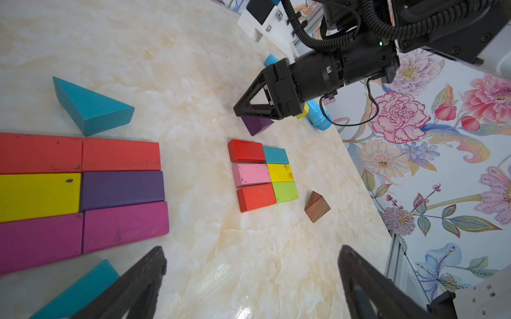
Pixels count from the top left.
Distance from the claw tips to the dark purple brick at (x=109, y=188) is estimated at 5.4 inches.
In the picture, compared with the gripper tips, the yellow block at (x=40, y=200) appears higher.
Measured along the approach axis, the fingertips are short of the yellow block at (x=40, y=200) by 1.4 inches.
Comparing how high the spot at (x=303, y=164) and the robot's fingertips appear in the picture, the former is higher.
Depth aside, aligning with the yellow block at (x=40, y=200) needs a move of 5.9 inches to the left and 0.2 inches up.
